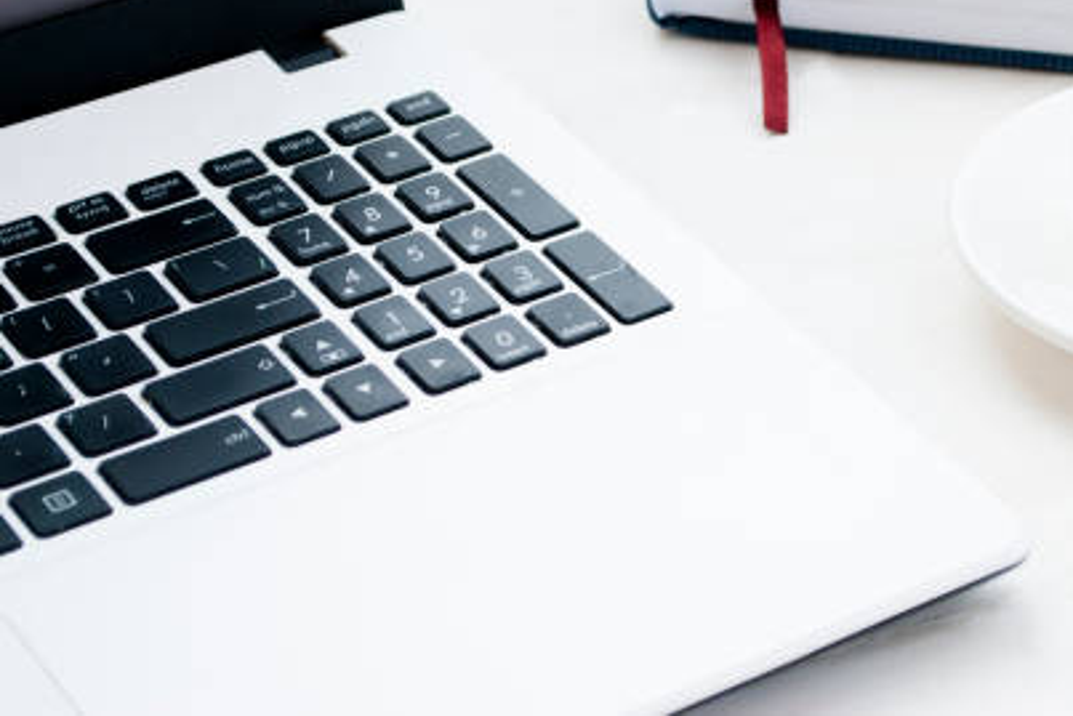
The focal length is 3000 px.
- d(the red bookmark ribbon at [770, 62], the black keyboard key at [230, 323]) (inches): 7.7
- length estimate for the black keyboard key at [230, 323] (inches): 1.4
- which farther the red bookmark ribbon or the black keyboard key at [230, 323]: red bookmark ribbon
